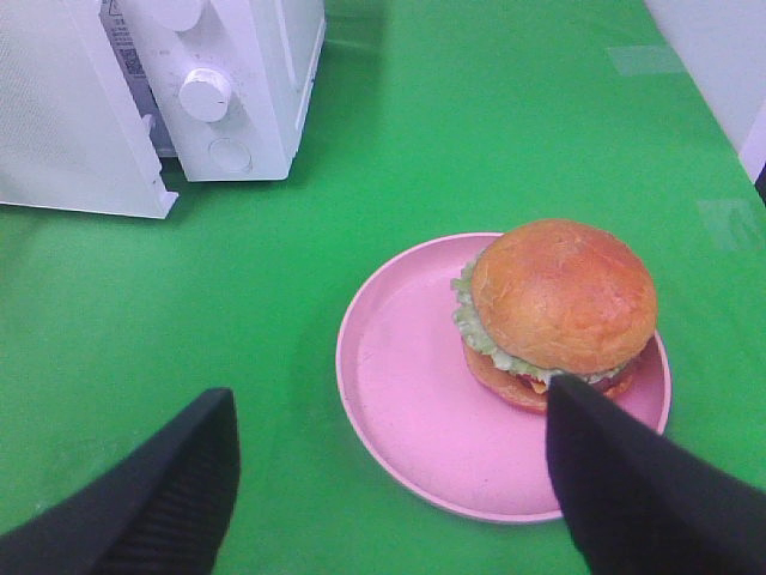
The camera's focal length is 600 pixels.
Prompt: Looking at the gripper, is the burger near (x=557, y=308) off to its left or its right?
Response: Right

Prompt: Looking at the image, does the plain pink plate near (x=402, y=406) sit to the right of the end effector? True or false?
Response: True

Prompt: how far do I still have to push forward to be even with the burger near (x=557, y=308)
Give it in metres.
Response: Approx. 0.197 metres

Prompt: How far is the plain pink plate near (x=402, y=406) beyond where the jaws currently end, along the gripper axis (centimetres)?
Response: Approx. 23.4 centimetres

